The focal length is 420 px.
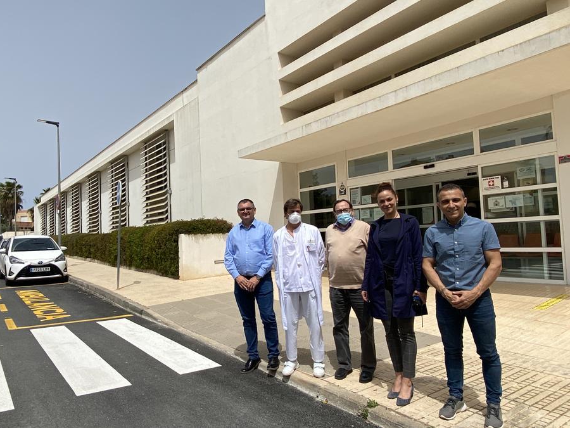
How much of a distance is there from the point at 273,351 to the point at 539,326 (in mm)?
3986

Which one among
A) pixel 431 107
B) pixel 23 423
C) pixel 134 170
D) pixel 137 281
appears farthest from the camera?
pixel 134 170

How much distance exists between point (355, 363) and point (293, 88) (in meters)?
12.0

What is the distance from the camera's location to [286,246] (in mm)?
4618

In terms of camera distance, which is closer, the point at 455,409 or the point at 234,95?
the point at 455,409

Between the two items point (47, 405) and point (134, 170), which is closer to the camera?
point (47, 405)

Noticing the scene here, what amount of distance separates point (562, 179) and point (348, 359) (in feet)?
21.8

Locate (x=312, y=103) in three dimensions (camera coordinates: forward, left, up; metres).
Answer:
(14.75, -0.94, 3.91)

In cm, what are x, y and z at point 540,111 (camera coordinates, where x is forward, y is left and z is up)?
(892, -517, 208)

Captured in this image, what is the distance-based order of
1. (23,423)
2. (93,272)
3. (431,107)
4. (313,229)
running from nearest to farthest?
(23,423)
(313,229)
(431,107)
(93,272)

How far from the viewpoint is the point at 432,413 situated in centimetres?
359

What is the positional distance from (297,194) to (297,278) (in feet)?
33.6

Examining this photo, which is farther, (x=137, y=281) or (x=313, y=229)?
(x=137, y=281)

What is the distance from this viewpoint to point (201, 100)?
721 inches

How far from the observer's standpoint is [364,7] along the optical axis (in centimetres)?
1266

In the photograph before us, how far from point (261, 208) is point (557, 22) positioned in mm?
9582

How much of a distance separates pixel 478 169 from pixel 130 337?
8.21 metres

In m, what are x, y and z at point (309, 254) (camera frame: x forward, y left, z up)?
(4.54, -0.26, -0.44)

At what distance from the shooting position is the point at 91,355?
5.26m

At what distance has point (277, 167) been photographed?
1451 centimetres

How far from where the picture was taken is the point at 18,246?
1305 cm

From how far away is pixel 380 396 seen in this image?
3.93 metres

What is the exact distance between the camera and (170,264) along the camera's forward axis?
12892mm
